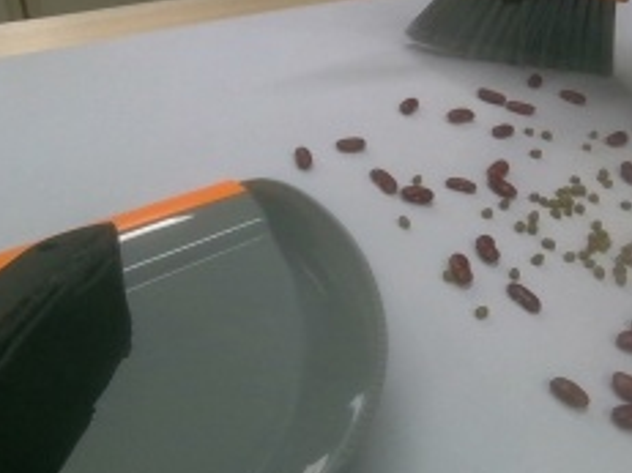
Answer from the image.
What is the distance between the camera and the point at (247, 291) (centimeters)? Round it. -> 22 centimetres
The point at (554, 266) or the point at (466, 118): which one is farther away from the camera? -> the point at (466, 118)
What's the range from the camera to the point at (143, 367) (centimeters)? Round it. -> 19 centimetres
